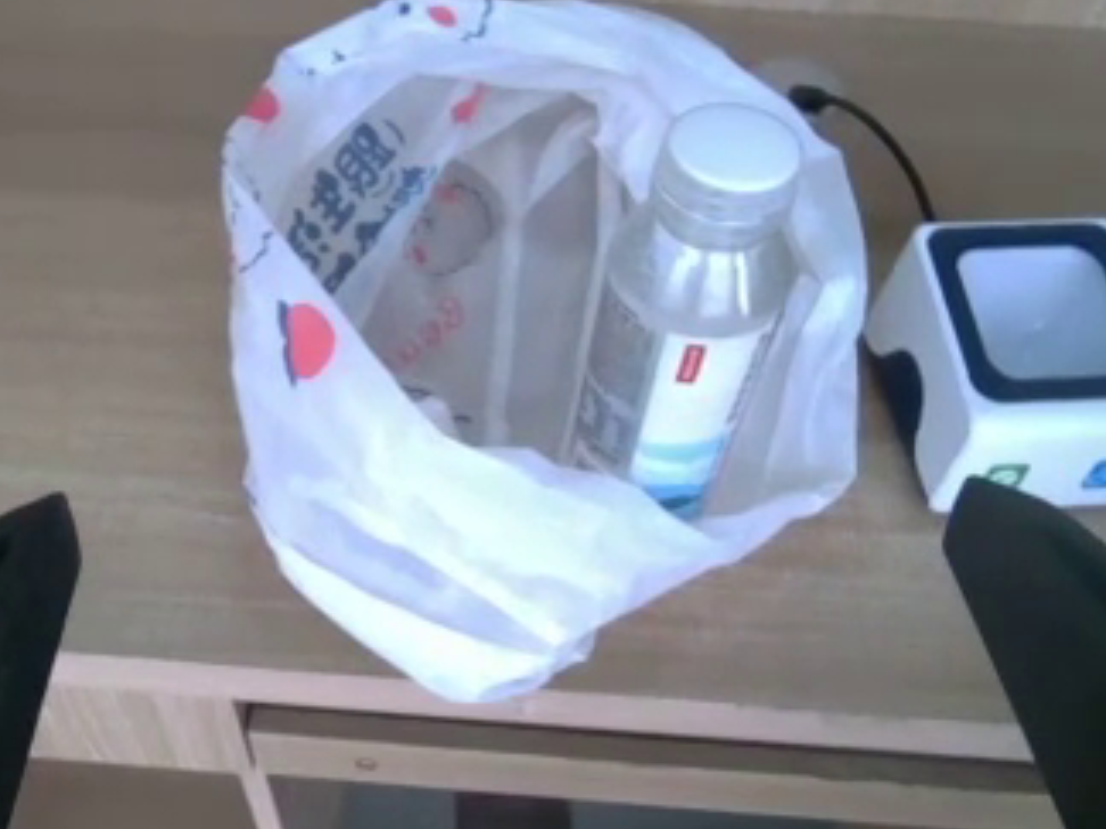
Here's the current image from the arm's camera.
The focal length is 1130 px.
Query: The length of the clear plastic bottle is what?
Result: 12.1 centimeters
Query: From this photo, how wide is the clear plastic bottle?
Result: 5.2 centimeters
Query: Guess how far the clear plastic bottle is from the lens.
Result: 32.1 centimeters
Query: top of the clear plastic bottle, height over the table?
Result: 19.7 centimeters
